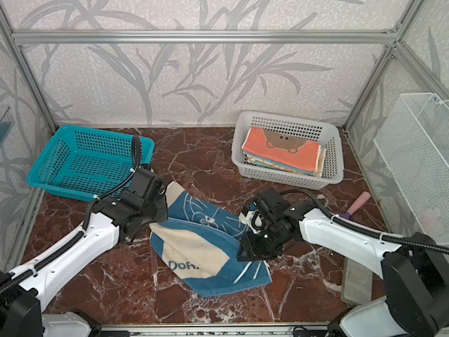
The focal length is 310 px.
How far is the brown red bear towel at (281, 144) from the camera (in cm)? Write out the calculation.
Edge pixels: (242, 132), (320, 157)
Physical span ≈ 27.9 cm
Span in pixels = √((320 − 242)² + (157 − 132)²) = 82 px
Depth = focal length × physical span ÷ span in pixels = 310 × 27.9 ÷ 82 = 105.5 cm
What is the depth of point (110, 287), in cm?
85.7
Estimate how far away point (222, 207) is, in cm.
101.3
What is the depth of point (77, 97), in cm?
118.0
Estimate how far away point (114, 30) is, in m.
0.97
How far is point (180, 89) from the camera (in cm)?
115.8
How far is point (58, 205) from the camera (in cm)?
102.4
